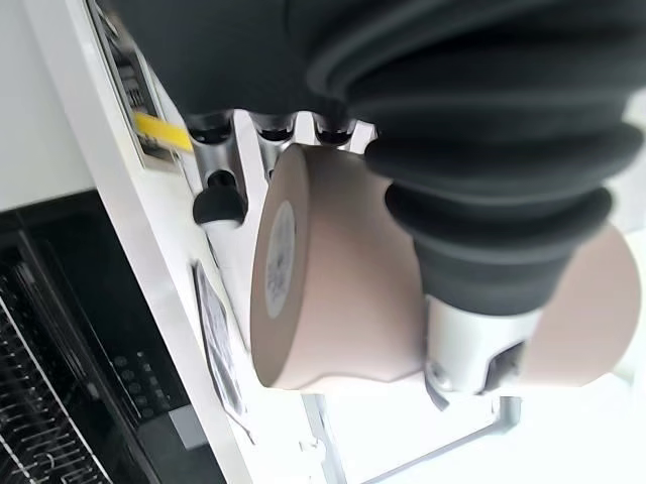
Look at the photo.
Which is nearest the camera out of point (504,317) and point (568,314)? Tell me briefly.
point (504,317)
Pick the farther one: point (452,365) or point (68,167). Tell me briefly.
It would be point (68,167).
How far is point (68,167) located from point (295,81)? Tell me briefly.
About 47.9 cm, straight-line.
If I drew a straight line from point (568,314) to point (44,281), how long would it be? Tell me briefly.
About 56.9 cm, straight-line.
